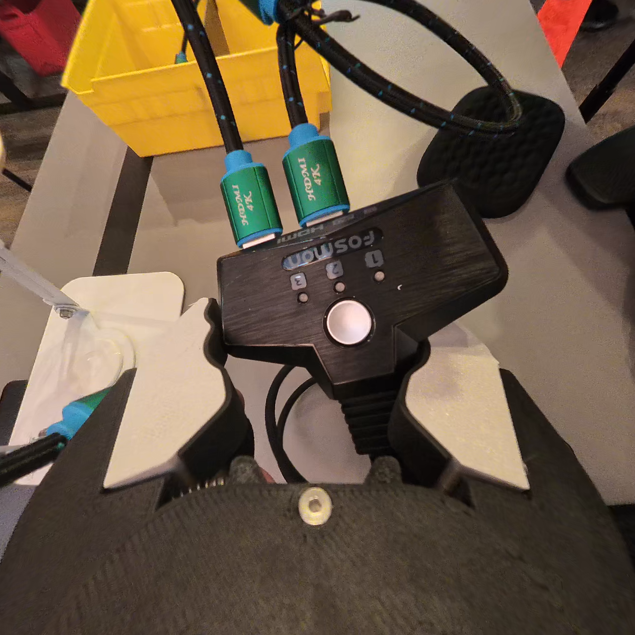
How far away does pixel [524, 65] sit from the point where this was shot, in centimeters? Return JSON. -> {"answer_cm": 36.8}
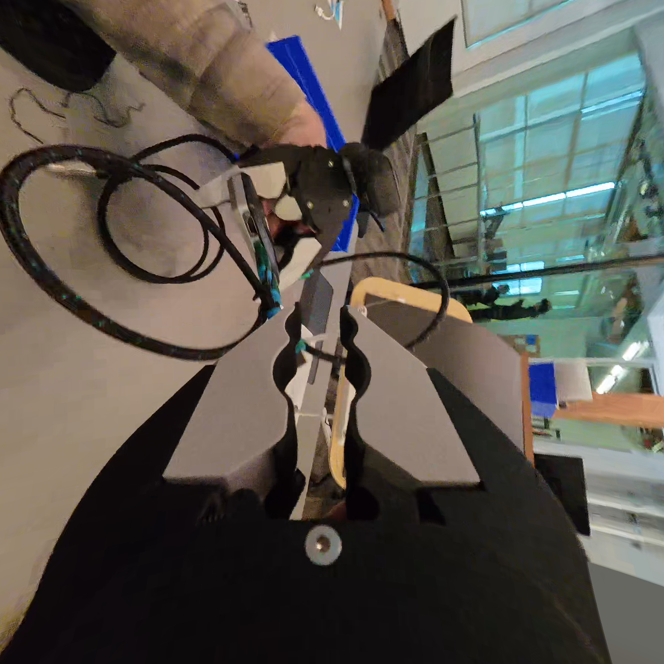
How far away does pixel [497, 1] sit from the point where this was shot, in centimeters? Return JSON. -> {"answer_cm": 377.7}
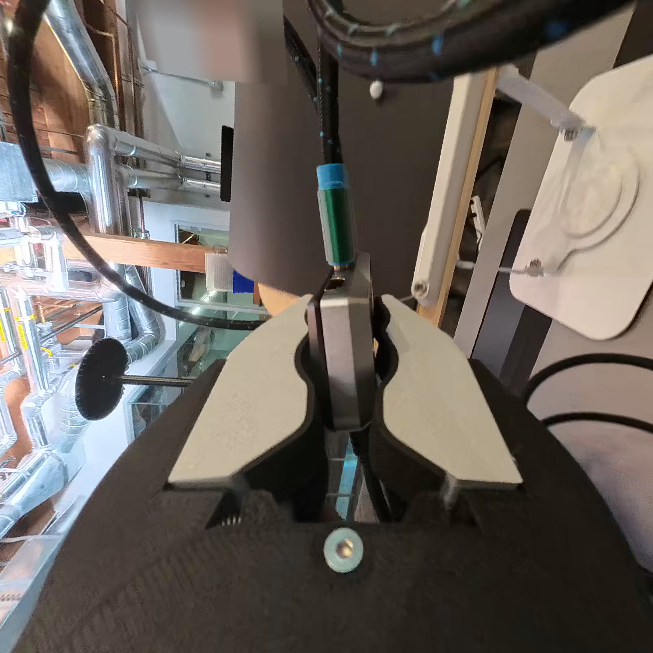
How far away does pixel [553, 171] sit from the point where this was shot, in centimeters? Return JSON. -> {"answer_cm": 34.0}
